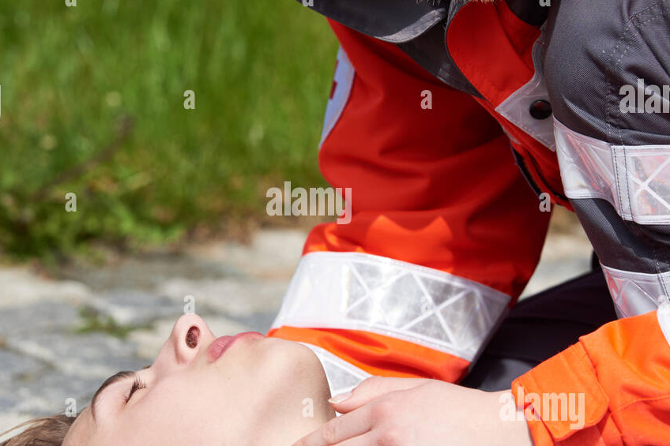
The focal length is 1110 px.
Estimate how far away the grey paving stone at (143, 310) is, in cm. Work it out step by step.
Opposite edges: (83, 305), (182, 302)
Actual span ≈ 30.4 cm
Span in pixels = √((182 − 83)² + (305 − 302)²) = 99 px
Depth = focal length × actual span / span in pixels = 1110 × 30.4 / 99 = 340.8 cm
